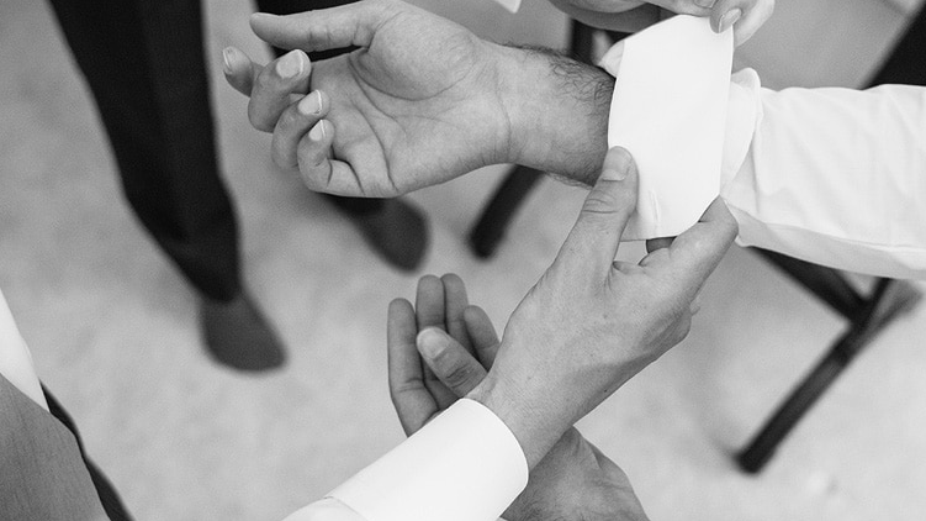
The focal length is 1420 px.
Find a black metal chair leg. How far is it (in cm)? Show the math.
Pixel: (827, 373)
Opposite edges: (740, 468), (908, 283)
Span in the image = √((908 - 740)² + (468 - 283)²) = 250 px
True span ≈ 21.2 cm
Depth = focal length · true span / span in the image = 1420 · 21.2 / 250 = 120.4 cm
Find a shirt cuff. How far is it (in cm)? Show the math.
Pixel: (672, 120)
Opposite edges: (667, 236), (676, 16)
Span in the image = √((676 - 667)² + (236 - 16)²) = 220 px
True span ≈ 12.2 cm
Depth = focal length · true span / span in the image = 1420 · 12.2 / 220 = 78.7 cm
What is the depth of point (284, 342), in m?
1.240
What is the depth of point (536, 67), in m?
0.844
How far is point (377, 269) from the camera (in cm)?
129.3
